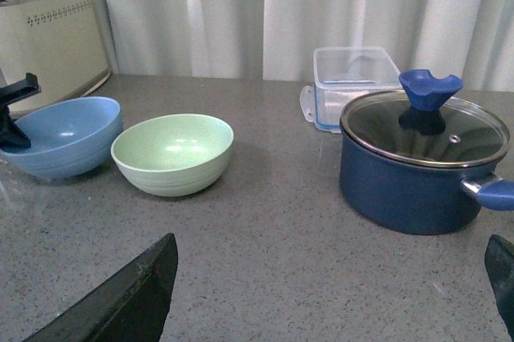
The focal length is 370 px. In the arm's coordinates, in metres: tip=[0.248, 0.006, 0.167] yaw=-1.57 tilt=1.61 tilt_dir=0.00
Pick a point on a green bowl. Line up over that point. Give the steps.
Green bowl: pixel (172, 155)
Where the gripper would land: below the picture
Error right in the picture ~ -0.168 m
Error up in the picture ~ 0.352 m
Picture right, in the arm's axes = (cos(yaw), sin(yaw)) = (cos(-1.57), sin(-1.57)) = (0.001, -1.000)
Picture up, in the arm's axes = (-sin(yaw), cos(yaw)) = (1.000, 0.001)
Move = error right * picture right + error up * picture up = -0.168 * (0.001, -1.000) + 0.352 * (1.000, 0.001) = (0.352, 0.168) m
Goal = tip + move = (0.248, 0.006) + (0.352, 0.168) = (0.600, 0.174) m
Distance to move = sqrt(0.352**2 + 0.168**2) = 0.390 m
Lined up already (within 0.02 m)? 0.390 >= 0.02, so no
